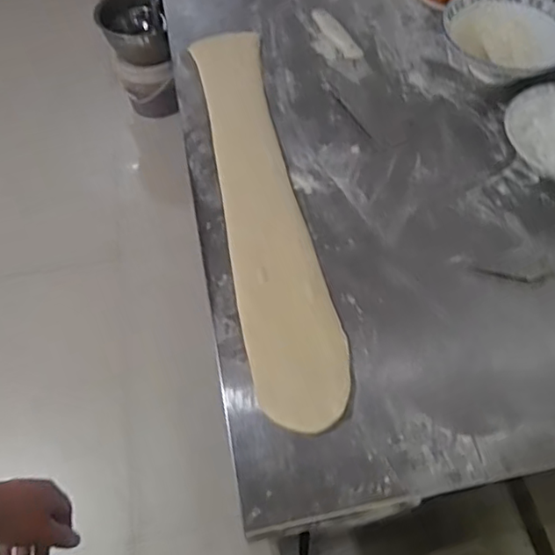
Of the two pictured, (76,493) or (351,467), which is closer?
(351,467)

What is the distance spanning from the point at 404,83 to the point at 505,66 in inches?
5.72

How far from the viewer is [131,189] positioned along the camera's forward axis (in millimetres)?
1804

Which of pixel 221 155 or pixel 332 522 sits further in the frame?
pixel 221 155

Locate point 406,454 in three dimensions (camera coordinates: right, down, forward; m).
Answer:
(0.130, 0.178, 0.607)

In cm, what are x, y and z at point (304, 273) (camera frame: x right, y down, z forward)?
(3.2, -0.5, 71.2)

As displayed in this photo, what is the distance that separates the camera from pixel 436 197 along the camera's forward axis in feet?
2.578

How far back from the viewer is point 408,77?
0.900m

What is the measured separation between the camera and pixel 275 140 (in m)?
0.830

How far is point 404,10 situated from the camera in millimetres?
976

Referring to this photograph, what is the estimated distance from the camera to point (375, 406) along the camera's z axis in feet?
2.079

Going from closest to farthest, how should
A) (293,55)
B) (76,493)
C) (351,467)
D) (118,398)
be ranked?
1. (351,467)
2. (293,55)
3. (76,493)
4. (118,398)

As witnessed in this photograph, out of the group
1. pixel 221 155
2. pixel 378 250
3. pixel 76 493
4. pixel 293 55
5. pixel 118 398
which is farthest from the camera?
pixel 118 398

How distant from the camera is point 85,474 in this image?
1523mm

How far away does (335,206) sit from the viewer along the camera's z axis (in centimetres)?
75.8

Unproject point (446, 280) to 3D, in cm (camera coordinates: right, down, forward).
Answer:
(20.3, 0.3, 71.2)

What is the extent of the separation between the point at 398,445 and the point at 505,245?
0.954 ft

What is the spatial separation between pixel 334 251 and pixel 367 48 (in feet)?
1.287

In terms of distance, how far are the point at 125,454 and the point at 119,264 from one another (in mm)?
518

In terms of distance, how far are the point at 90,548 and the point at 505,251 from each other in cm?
117.8

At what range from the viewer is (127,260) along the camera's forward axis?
1.717 m

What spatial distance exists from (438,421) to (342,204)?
292mm

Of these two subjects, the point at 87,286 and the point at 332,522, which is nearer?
the point at 332,522
